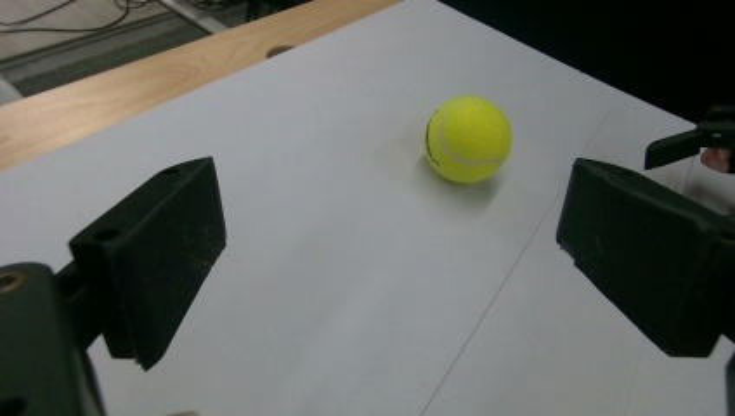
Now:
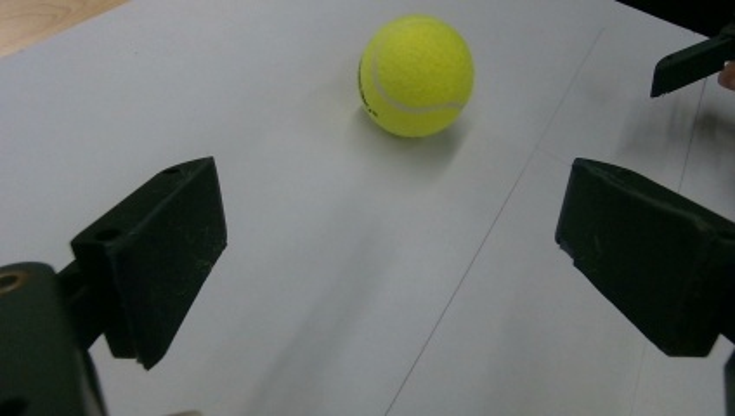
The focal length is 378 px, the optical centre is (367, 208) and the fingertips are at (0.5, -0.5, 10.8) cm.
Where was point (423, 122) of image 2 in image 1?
[472, 171]
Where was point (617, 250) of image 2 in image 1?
[617, 249]
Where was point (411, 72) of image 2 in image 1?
[468, 135]
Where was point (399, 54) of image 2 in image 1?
[461, 122]
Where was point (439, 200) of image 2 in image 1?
[478, 232]
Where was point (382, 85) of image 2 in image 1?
[446, 143]
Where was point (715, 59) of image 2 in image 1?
[694, 143]
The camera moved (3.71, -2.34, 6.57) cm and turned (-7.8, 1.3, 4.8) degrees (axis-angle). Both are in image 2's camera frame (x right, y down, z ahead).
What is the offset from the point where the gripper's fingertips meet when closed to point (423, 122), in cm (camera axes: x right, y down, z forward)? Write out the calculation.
Match in image 1: (472, 171)
Lens distortion: small
With the camera's turn undone = (472, 171) rotated by (7.8, -1.3, -4.8) degrees = (460, 110)
Parallax in x = 460 − 423 = 37 px
Pixels from centre = 460 − 367 = 93 px
Depth = (focal length × move right − pixels from centre × move ahead) ÷ parallax = (378 × 3.71 − 93 × 6.57) ÷ 37 = (1402.38 − 611.01) ÷ 37 = 791.37 ÷ 37 = 21.4 cm
Right of the camera = (x − centre x) × depth ÷ focal length = (423 − 367) × 21.4 ÷ 378 = 3.2 cm
Down from the camera = (y − centre y) × depth ÷ focal length = (122 − 208) × 21.4 ÷ 378 = -4.9 cm
From the fingertips = (right, down, depth) − fingertips = (3.2, -4.9, 21.4) − (0.5, -0.5, 10.8) = (2.7, -4.4, 10.6) cm
Would closing now pinch that exact spot? no
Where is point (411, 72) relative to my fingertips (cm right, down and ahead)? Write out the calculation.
Match in image 1: (468, 135)
Lens distortion: small
With the camera's turn undone = (468, 135) rotated by (7.8, -1.3, -4.8) degrees = (454, 72)
Parallax in x = 454 − 411 = 43 px
Pixels from centre = 454 − 367 = 87 px
Depth = (focal length × move right − pixels from centre × move ahead) ÷ parallax = (378 × 3.71 − 87 × 6.57) ÷ 43 = (1402.38 − 571.59) ÷ 43 = 830.79 ÷ 43 = 19.3 cm
Right of the camera = (x − centre x) × depth ÷ focal length = (411 − 367) × 19.3 ÷ 378 = 2.2 cm
Down from the camera = (y − centre y) × depth ÷ focal length = (72 − 208) × 19.3 ÷ 378 = -6.9 cm
From the fingertips = (right, down, depth) − fingertips = (2.2, -6.9, 19.3) − (0.5, -0.5, 10.8) = (1.7, -6.4, 8.5) cm
Would closing now pinch that exact spot? no
